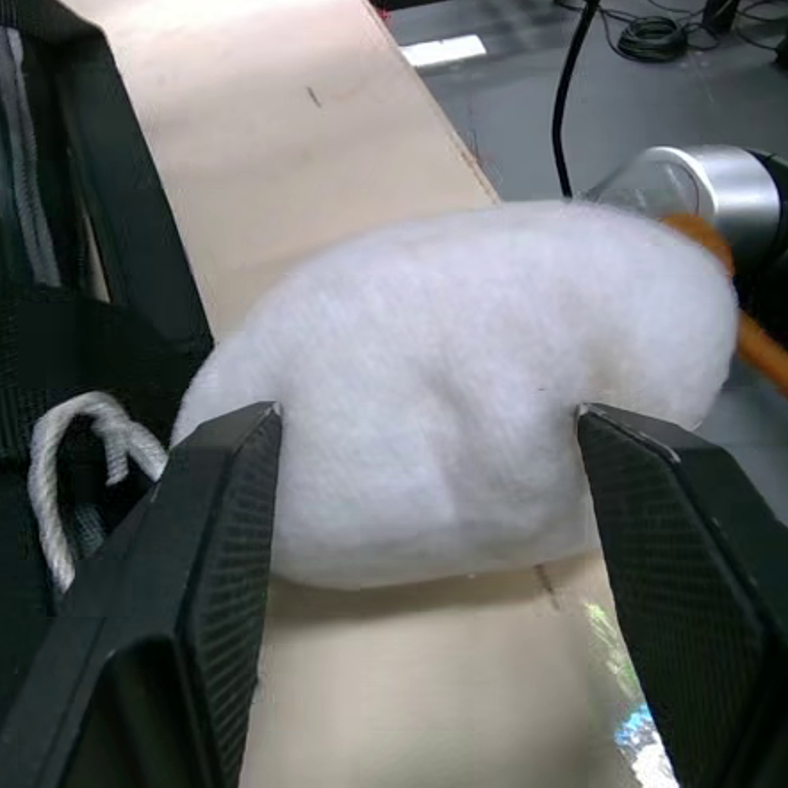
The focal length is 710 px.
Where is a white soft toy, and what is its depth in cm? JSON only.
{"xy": [428, 355], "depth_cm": 9.8}
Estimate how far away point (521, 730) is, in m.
0.099
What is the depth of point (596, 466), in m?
0.088
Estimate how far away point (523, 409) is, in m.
0.098
